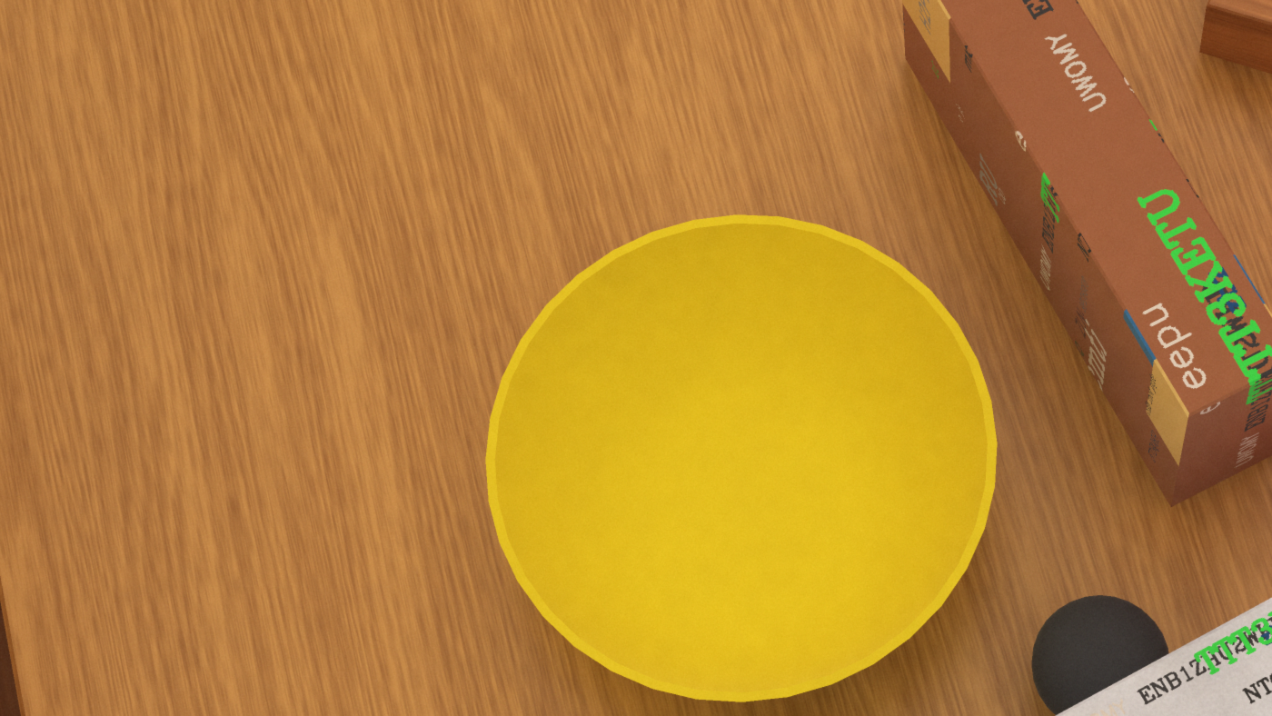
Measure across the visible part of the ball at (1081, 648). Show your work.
Real span: about 3.9 cm
Edge pixels: (1033, 675), (1145, 613)
Span in the image = sqrt((1145 - 1033)^2 + (675 - 613)^2) = 128 px
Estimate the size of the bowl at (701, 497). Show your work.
Real span: about 16.1 cm
Edge pixels: (563, 636), (919, 280)
Span in the image = sqrt((919 - 563)^2 + (636 - 280)^2) = 503 px
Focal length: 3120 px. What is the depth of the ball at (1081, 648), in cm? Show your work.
Distance from the camera = focal length * real span / span in the image = 3120 * 3.9 / 128 = 95.1 cm
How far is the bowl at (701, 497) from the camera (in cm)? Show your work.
Distance from the camera = focal length * real span / span in the image = 3120 * 16.1 / 503 = 99.9 cm
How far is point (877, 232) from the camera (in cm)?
105.4
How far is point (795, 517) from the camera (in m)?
1.019
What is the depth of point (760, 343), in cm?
103.4
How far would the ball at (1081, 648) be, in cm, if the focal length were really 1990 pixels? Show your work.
Distance from the camera = focal length * real span / span in the image = 1990 * 3.9 / 128 = 60.6 cm
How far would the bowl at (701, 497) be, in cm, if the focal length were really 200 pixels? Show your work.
Distance from the camera = focal length * real span / span in the image = 200 * 16.1 / 503 = 6.4 cm
